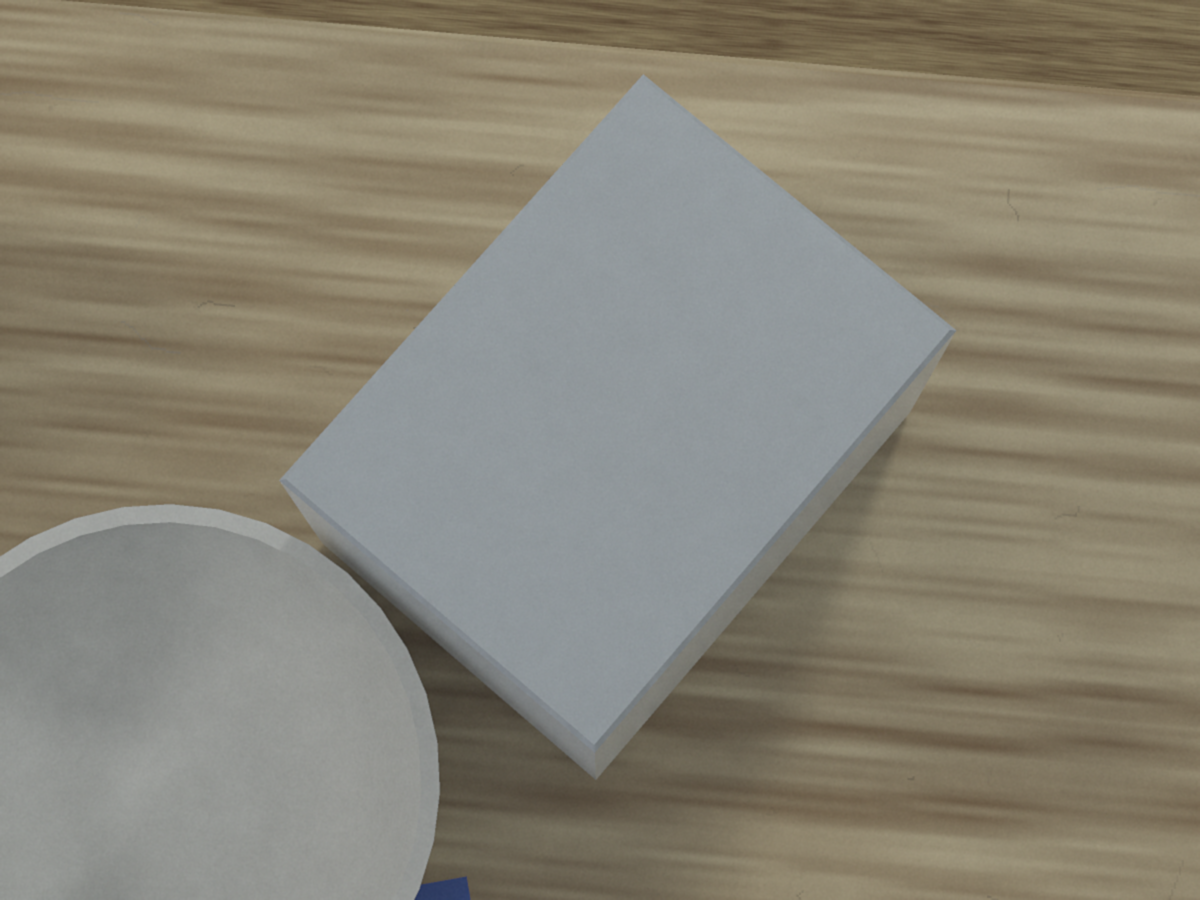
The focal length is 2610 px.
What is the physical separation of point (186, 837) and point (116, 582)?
4.6 cm

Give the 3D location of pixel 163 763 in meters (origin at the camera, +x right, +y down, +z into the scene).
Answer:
(-0.076, 0.054, 0.453)

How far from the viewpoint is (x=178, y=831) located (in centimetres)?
45.0

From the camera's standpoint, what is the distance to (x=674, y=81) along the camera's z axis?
18.92 inches

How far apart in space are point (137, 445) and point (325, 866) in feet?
0.273

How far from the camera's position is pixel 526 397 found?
1.322 ft

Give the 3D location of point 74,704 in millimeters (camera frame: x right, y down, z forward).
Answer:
(-91, 44, 454)

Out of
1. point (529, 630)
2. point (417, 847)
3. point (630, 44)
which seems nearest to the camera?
point (529, 630)

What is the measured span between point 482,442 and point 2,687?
0.104 metres

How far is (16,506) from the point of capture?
466 mm

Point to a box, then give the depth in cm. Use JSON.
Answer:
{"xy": [618, 424], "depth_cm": 40.2}

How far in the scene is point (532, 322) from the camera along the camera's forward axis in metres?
0.405

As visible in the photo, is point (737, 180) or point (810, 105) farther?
point (810, 105)

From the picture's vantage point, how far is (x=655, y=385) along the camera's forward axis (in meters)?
0.403

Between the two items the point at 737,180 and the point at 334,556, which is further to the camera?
the point at 334,556

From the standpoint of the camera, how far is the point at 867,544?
0.464m

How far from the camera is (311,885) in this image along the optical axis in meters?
0.446

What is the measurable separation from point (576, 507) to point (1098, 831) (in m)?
0.120
